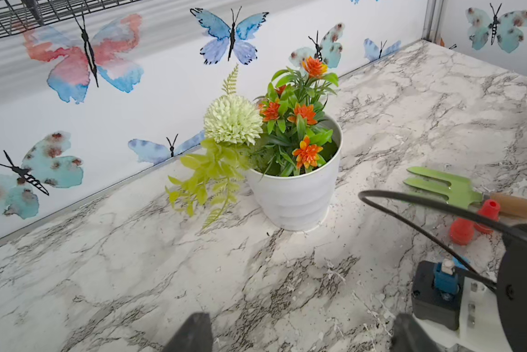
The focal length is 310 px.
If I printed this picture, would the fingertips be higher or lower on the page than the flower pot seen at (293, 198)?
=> Lower.
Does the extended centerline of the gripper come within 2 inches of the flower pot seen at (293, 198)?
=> No.
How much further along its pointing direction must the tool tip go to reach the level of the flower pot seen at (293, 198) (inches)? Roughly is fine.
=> About 9 inches.
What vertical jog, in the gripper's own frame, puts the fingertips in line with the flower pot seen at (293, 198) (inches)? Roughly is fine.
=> 5 inches down.
